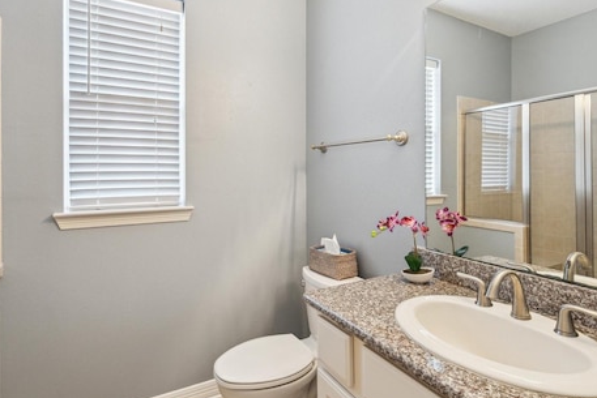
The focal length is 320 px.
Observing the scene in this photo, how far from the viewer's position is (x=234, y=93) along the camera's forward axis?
175cm

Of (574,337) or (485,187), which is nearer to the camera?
(574,337)

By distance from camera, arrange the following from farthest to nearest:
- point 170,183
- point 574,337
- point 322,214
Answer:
point 322,214
point 170,183
point 574,337

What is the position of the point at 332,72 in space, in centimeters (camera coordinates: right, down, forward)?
(18, -73, 178)

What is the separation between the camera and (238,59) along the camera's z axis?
1745mm

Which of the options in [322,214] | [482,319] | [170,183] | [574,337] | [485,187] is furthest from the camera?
[322,214]

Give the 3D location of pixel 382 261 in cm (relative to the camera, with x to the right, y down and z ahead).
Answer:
(38, 28, 156)

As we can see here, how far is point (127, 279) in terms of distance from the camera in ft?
5.08

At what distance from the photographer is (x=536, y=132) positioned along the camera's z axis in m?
1.02

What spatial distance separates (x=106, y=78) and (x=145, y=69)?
195mm

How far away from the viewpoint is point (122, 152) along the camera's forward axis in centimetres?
149

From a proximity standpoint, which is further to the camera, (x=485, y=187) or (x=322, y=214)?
(x=322, y=214)

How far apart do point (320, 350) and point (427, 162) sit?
804 millimetres

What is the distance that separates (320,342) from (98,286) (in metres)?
1.12

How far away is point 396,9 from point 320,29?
0.57 m

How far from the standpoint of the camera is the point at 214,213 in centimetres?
176

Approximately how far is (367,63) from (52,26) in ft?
4.87

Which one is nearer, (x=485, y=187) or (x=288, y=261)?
(x=485, y=187)

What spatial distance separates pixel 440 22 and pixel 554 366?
3.75 ft

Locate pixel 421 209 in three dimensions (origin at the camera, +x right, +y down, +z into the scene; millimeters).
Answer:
(486, 34, 1351)

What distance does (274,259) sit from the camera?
6.53ft

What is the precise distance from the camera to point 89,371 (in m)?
1.49

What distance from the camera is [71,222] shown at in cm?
138
